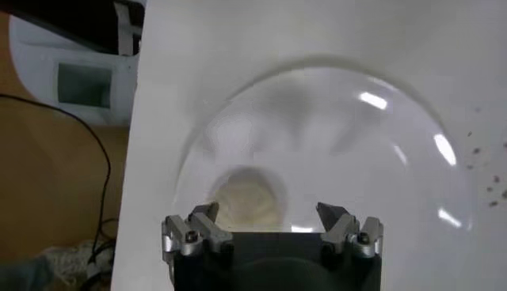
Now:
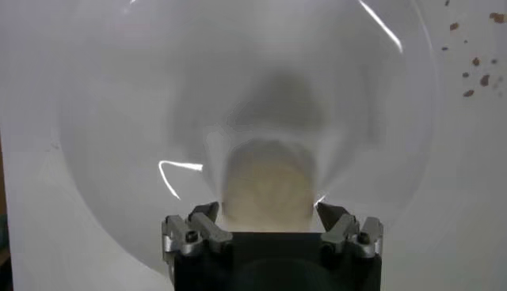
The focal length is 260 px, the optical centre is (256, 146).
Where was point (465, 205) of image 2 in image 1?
out of view
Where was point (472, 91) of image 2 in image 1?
[496, 202]
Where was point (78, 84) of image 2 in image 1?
[190, 182]
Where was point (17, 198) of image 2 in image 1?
[122, 266]
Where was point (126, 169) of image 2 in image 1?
hidden
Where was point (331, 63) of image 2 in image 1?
[381, 174]
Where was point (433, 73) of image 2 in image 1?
[462, 185]
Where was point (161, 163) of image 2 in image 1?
hidden
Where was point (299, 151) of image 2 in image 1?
hidden
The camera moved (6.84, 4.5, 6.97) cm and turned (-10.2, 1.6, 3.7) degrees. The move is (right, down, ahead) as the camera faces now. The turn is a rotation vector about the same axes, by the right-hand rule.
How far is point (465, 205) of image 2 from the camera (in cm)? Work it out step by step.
Match in image 1: out of view, so can't triangulate
Estimated depth ≈ 26.7 cm
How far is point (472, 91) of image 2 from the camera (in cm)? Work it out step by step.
Match in image 1: (496, 202)
Lens distortion: small
With the camera's turn undone = (496, 202) rotated by (10.2, -1.6, -3.7) degrees = (481, 140)
Parallax in y = 140 − 91 = 49 px
Pixels from centre = 140 − 146 = -6 px
Depth = (focal length × move down − pixels from centre × move ahead) ÷ parallax = (260 × 4.5 − (-6) × 6.97) ÷ 49 = (1170 − (-41.82)) ÷ 49 = 1211.82 ÷ 49 = 24.7 cm
